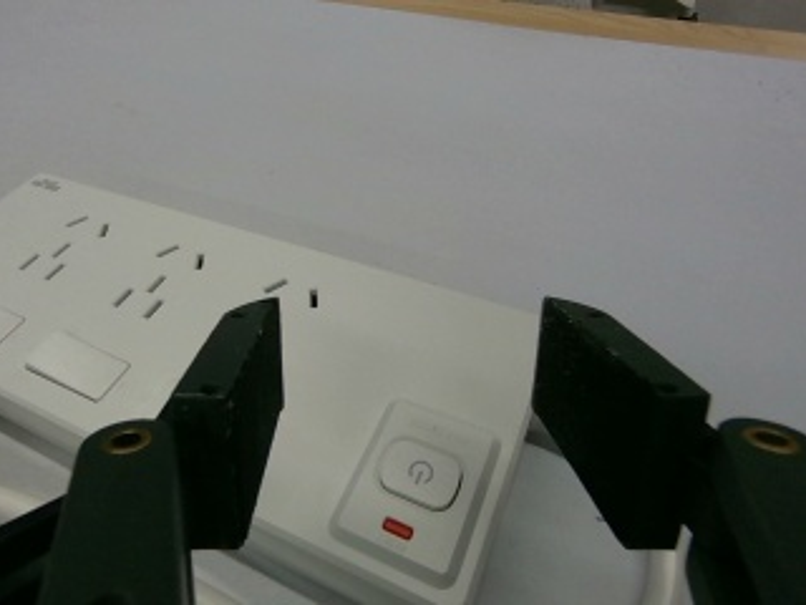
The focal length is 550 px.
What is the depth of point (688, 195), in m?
0.23
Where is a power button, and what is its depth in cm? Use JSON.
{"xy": [419, 472], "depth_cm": 12.6}
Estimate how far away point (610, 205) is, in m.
0.23
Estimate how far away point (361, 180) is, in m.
0.25
